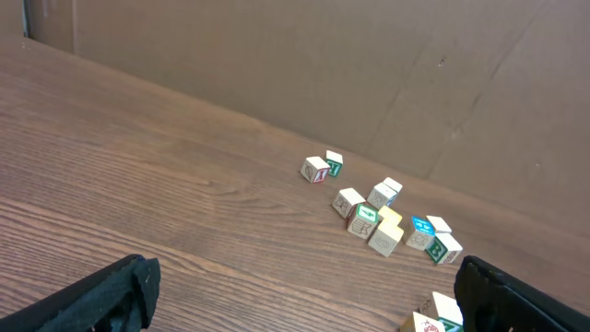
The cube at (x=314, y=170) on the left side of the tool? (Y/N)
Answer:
N
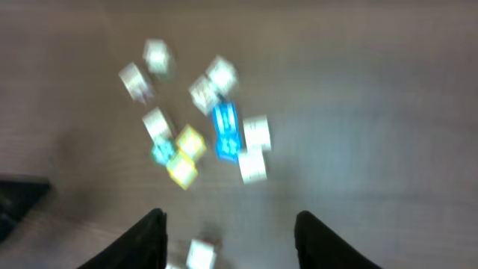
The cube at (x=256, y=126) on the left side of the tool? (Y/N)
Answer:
N
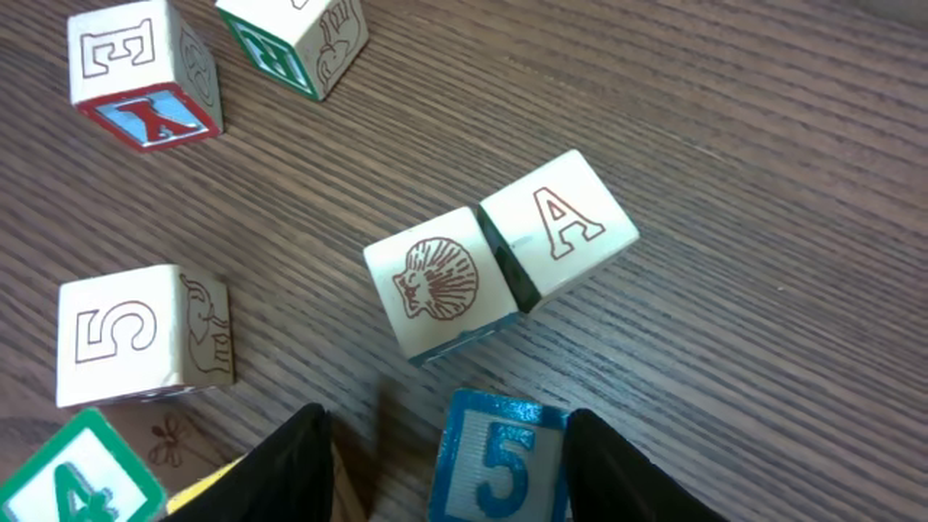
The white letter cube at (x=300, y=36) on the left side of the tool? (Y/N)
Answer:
Y
